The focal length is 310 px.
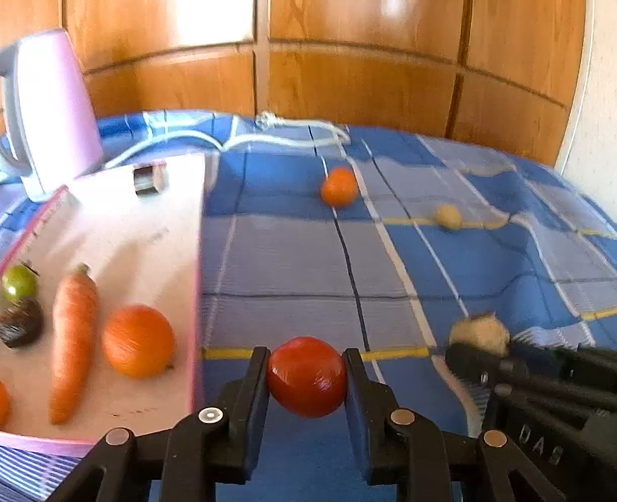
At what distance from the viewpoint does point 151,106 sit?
476 mm

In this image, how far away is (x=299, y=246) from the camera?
0.25 metres

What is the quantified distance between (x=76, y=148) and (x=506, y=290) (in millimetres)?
516

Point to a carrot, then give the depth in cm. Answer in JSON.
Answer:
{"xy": [72, 343], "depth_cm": 12.9}

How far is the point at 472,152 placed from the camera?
20.16 inches

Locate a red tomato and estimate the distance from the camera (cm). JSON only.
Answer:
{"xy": [307, 376], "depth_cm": 9.6}

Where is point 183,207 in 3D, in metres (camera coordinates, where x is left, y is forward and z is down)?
(0.119, 0.279, -0.044)

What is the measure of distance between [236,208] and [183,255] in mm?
85

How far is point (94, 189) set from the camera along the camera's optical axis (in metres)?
0.29

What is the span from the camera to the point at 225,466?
59mm

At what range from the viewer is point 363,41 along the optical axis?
45.3 cm

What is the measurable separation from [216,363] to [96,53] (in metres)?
0.60

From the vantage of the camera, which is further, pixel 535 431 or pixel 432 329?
pixel 432 329

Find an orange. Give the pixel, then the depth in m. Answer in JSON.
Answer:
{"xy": [138, 340], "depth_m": 0.125}

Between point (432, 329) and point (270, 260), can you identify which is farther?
point (270, 260)

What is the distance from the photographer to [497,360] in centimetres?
12.0

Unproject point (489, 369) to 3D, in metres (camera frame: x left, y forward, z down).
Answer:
(-0.086, 0.120, 0.054)

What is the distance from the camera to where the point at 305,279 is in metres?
0.21

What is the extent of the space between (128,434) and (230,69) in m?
0.55

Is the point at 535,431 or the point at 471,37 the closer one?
the point at 535,431
